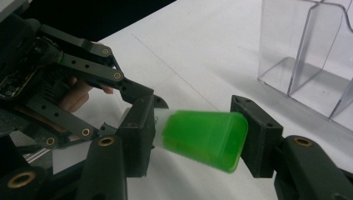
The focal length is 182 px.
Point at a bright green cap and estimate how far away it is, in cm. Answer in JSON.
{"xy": [202, 138], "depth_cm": 7.8}
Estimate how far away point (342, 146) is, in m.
0.149
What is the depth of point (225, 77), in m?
0.239
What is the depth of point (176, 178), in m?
0.170
